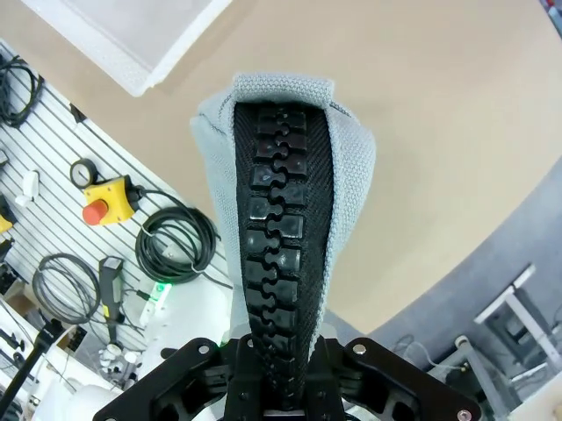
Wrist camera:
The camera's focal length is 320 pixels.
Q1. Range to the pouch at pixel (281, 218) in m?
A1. 0.070

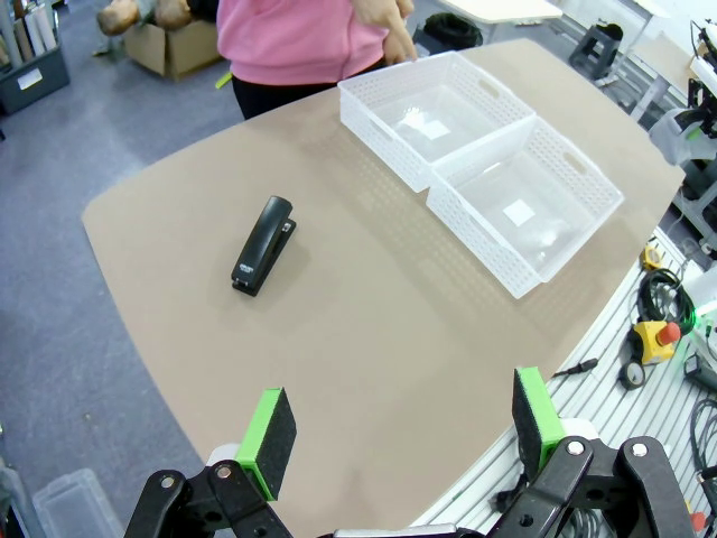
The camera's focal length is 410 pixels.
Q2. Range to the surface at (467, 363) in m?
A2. 0.478

